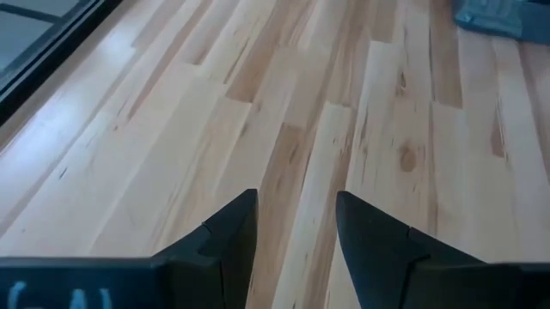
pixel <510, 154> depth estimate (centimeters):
32.9
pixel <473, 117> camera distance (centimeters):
35.6
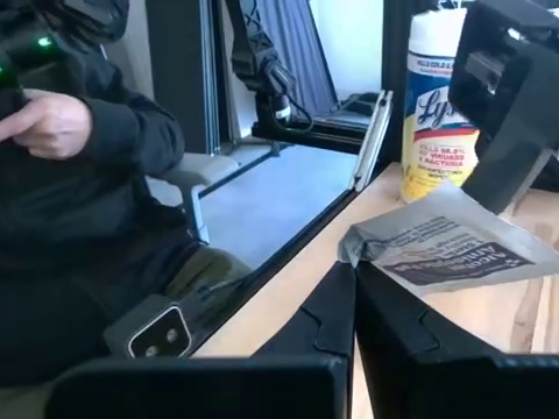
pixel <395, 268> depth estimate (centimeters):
10.9
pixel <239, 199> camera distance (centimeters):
216.4
